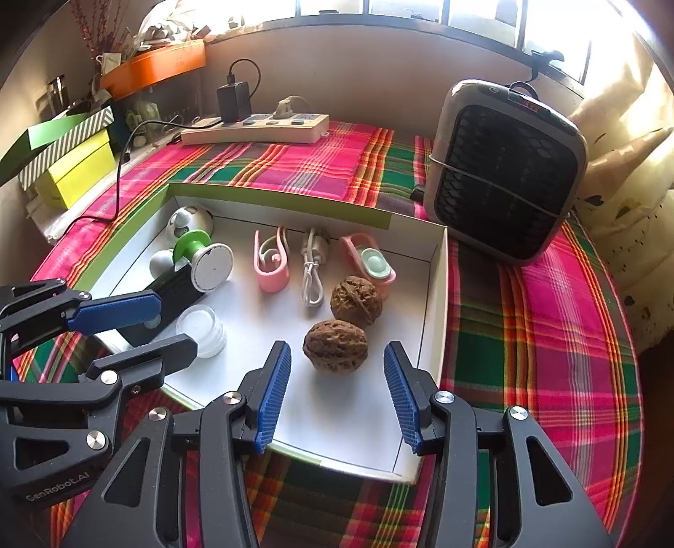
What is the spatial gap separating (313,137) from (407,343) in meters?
0.295

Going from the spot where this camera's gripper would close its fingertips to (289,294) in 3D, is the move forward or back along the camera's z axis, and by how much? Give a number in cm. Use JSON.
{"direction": "forward", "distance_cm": 3.3}

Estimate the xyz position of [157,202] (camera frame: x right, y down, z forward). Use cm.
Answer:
(-15.9, -7.2, 18.5)

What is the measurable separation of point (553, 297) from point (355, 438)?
200mm

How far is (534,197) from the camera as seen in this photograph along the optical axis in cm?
13.1

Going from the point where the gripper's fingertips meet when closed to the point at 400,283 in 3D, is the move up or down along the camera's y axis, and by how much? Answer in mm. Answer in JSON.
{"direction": "up", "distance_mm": 36}

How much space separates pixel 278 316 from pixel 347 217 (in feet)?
0.259

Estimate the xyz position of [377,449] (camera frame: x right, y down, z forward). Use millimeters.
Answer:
(21, 82, 107)

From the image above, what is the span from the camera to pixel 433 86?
32.7cm

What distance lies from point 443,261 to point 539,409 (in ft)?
0.391

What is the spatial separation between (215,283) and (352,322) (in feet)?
0.305

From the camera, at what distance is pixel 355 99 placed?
1.299ft

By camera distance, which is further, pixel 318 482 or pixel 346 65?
pixel 346 65

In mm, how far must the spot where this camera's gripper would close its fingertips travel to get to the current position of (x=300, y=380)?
24

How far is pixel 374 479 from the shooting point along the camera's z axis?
7.3 cm

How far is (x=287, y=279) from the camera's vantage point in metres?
0.163

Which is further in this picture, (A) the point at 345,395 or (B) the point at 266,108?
(B) the point at 266,108

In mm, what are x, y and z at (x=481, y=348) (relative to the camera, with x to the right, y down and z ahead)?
(92, 42, 141)

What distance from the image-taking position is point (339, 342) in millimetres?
115

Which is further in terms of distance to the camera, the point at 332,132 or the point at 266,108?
the point at 266,108

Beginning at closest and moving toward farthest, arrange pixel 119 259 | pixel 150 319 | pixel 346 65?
pixel 150 319
pixel 119 259
pixel 346 65

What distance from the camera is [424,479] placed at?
0.315 feet

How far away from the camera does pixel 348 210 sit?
0.168 meters

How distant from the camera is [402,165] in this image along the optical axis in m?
0.287

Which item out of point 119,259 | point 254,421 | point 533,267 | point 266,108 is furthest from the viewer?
point 266,108

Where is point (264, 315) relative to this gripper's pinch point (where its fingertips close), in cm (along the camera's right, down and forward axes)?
(-4.4, -1.6, 2.3)

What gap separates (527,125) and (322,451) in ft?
0.721
